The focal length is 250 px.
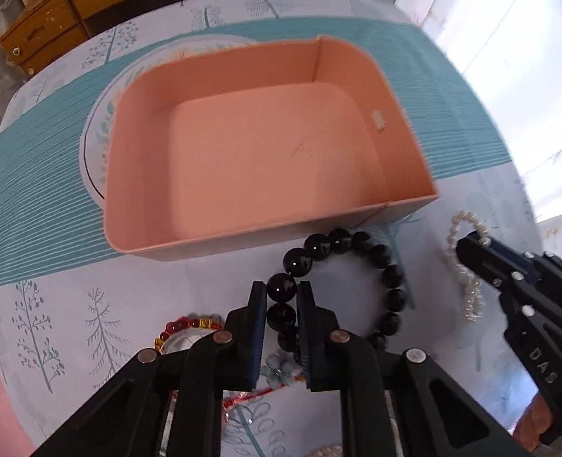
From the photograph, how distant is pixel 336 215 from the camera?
0.121 metres

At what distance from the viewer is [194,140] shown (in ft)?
0.562

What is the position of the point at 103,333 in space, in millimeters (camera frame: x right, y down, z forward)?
(-130, 78, 139)

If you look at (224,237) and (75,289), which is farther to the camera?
(75,289)

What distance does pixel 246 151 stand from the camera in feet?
0.564

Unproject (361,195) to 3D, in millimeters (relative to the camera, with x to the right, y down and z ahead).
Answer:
(56, -23, 168)

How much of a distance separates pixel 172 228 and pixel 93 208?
0.258ft

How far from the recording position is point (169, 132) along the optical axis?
0.170m

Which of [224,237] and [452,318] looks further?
[452,318]

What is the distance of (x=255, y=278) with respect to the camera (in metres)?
0.155

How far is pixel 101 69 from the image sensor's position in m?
0.194

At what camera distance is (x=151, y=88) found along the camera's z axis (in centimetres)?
14.4

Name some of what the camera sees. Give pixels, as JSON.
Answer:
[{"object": "black bead bracelet", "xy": [370, 250]}]

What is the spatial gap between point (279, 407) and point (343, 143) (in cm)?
19.3

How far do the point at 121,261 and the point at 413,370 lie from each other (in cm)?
18.0

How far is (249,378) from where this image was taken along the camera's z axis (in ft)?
0.210

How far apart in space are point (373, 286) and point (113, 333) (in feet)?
0.612

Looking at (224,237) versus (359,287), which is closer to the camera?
(224,237)
